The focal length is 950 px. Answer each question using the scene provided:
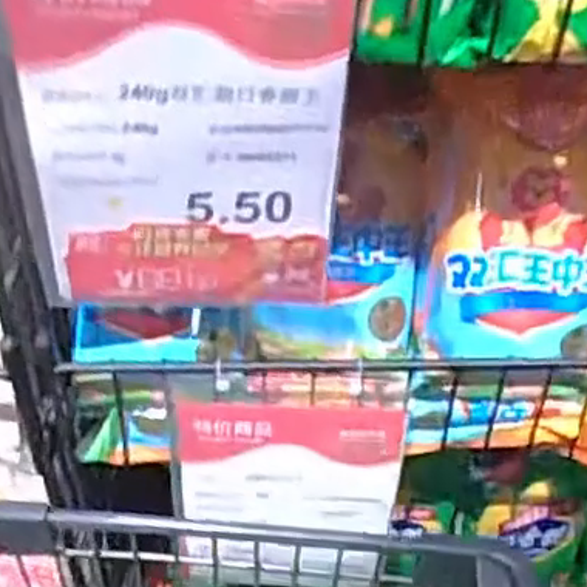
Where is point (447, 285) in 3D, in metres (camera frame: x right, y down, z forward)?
(0.094, -0.005, 0.580)

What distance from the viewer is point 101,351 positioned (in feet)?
1.852

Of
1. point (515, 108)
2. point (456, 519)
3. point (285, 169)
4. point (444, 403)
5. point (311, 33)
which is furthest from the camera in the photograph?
point (456, 519)

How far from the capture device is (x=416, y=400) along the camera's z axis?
0.608m

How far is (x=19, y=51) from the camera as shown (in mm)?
404

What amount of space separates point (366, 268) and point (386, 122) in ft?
0.298

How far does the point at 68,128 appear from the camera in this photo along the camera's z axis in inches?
17.01

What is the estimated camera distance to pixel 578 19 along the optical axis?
0.411 meters

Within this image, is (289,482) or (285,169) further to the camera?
(289,482)

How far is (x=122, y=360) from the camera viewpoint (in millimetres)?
558

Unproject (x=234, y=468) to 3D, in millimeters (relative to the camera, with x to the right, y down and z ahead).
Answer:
(-39, 114, 612)

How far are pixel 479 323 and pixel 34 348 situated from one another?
10.43 inches

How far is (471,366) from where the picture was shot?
0.579 m

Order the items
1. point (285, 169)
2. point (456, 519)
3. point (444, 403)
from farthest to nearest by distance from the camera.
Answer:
point (456, 519), point (444, 403), point (285, 169)

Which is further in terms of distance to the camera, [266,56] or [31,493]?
[31,493]

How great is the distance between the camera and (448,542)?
53.4 cm

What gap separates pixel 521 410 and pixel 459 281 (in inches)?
4.07

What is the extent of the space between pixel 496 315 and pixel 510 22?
217mm

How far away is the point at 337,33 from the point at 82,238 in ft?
0.547

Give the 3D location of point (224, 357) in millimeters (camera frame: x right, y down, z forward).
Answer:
(-42, 39, 579)

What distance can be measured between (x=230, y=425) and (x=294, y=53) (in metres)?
0.259

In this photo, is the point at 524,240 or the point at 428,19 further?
the point at 524,240

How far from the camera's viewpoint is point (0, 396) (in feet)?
1.961
